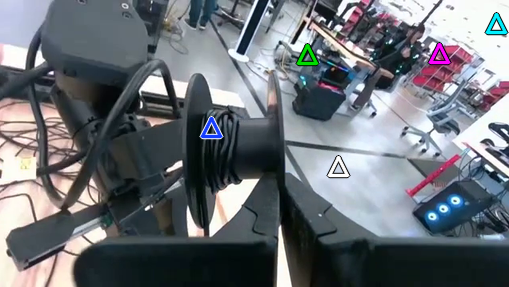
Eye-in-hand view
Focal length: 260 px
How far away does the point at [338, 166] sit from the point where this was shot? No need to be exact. about 2.5 metres
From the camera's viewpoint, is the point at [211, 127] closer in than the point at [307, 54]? yes
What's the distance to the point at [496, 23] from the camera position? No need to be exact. about 4.1 metres
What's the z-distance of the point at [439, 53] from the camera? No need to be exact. about 4.6 metres
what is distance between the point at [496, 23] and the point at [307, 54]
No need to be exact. about 3.1 metres
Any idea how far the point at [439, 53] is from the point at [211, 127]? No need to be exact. about 5.8 metres
